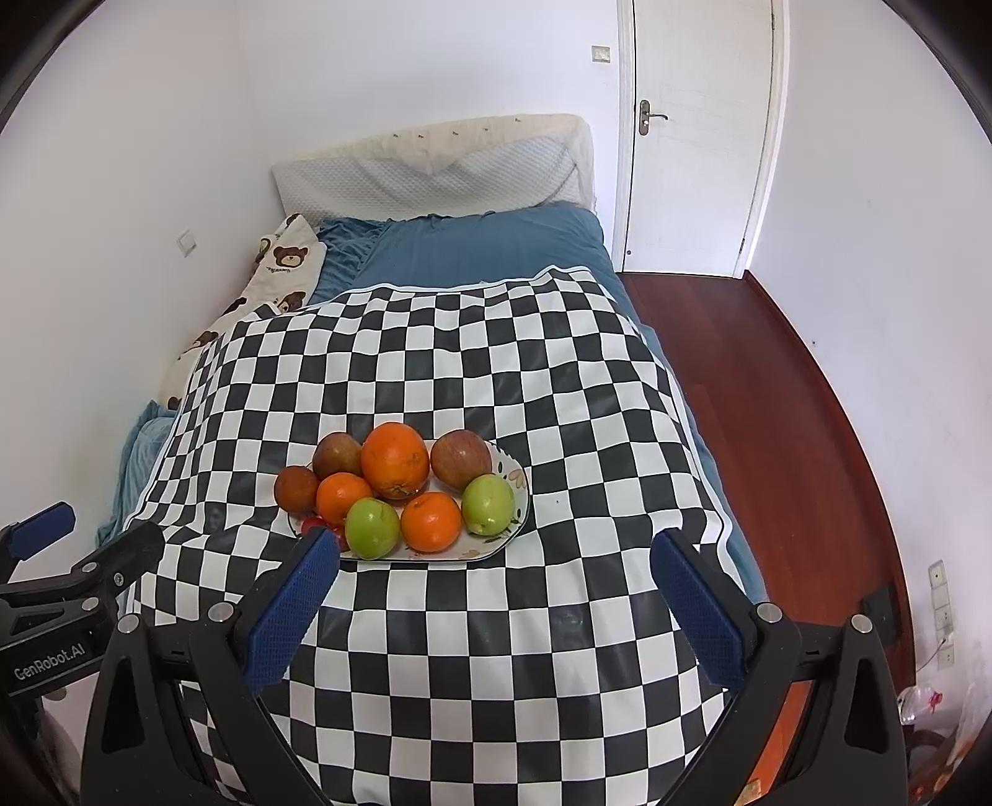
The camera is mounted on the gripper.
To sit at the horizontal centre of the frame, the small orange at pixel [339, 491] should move right.
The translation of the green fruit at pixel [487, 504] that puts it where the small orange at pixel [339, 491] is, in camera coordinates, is 15.2 centimetres to the left, 0.9 centimetres up and 0.4 centimetres forward.
